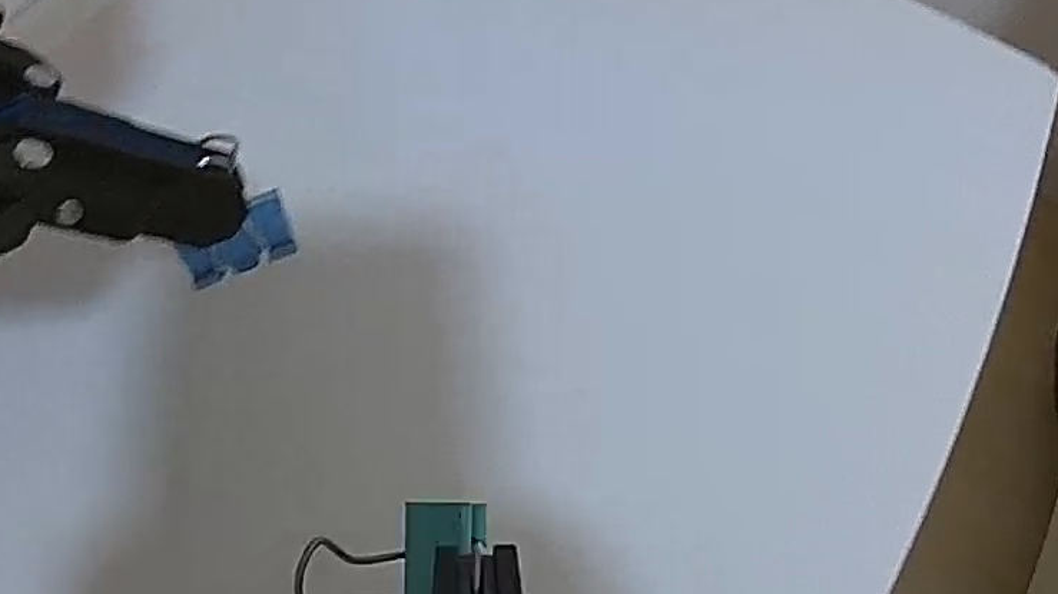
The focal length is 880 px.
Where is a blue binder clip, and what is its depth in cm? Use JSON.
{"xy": [248, 245], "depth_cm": 18.7}
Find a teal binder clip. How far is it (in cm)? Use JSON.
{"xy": [421, 550], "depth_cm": 13.0}
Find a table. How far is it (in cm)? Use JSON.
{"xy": [607, 173], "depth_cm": 25.8}
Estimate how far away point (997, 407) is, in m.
0.712
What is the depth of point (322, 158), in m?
0.269
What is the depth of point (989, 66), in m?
0.275
